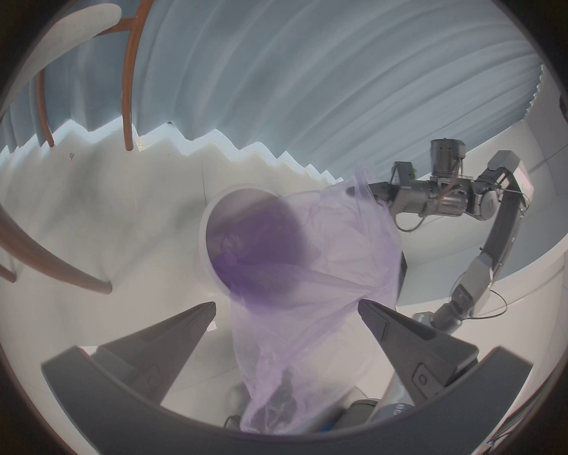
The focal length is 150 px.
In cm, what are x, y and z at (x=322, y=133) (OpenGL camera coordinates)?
(19.6, 47.8, -69.0)

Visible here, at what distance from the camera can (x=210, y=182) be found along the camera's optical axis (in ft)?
1.65

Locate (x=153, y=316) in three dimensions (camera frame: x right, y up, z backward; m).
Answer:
(-0.312, -0.210, -0.265)

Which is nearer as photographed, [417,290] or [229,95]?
[229,95]

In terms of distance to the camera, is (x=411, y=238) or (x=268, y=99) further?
(x=411, y=238)

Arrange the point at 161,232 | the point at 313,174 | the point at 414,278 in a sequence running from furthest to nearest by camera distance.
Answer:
1. the point at 414,278
2. the point at 313,174
3. the point at 161,232

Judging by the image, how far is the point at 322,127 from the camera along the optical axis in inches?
25.71

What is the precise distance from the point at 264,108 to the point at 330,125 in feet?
1.18

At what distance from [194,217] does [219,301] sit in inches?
10.04

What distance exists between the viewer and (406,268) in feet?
5.54

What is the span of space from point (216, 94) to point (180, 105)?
0.471ft

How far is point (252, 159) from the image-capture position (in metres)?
0.68

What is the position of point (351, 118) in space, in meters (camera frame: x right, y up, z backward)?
(0.322, 0.526, -0.604)

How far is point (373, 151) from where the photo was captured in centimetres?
86.6

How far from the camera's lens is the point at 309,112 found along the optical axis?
542 millimetres

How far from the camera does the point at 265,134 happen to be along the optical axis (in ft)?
2.17

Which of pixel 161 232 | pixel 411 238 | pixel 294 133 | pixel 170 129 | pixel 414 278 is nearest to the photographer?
pixel 161 232

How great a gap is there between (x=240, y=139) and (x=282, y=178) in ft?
0.95

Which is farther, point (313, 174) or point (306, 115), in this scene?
point (313, 174)

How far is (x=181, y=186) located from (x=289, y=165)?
607 mm

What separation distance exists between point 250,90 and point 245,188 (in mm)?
421

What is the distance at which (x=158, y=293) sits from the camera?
0.29m

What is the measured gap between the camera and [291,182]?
0.81m
